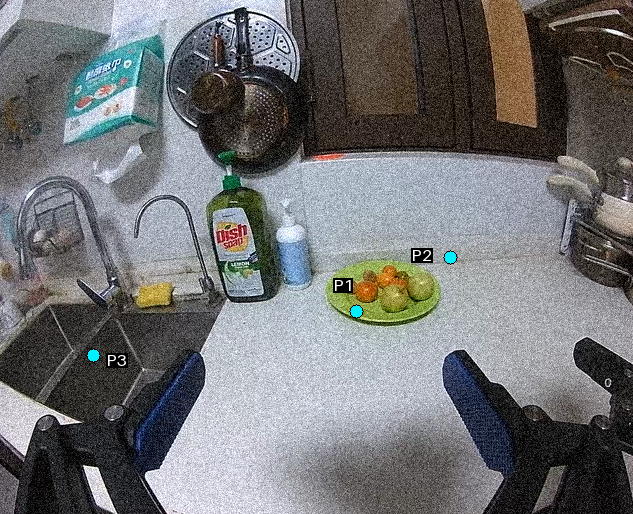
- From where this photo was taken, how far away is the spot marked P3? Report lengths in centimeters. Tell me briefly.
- It's about 50.3 cm away.
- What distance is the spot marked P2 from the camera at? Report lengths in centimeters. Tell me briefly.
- Maybe 64.4 cm.
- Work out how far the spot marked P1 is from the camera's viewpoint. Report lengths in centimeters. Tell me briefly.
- 49.3 cm.
